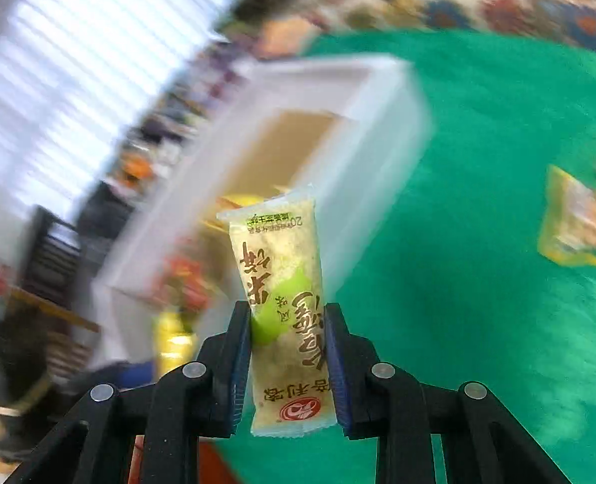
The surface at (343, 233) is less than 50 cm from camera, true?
Yep

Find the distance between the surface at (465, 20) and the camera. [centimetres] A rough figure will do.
48 cm

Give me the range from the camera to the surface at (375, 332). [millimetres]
267 mm

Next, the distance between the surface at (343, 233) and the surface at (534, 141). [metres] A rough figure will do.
0.23 m

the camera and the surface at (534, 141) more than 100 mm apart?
Yep

